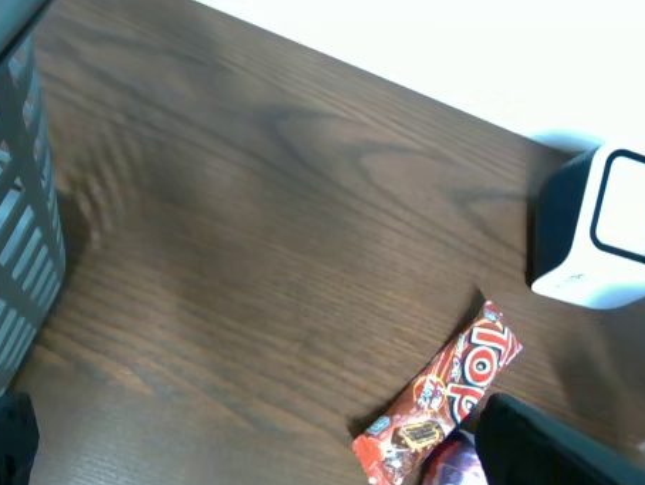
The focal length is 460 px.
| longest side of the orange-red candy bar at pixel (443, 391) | 0.161 m |
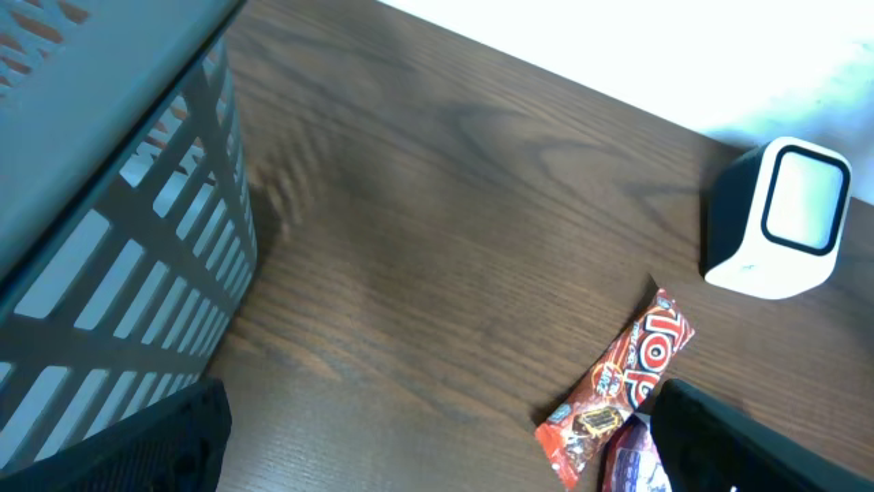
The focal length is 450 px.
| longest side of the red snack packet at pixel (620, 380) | 0.162 m |
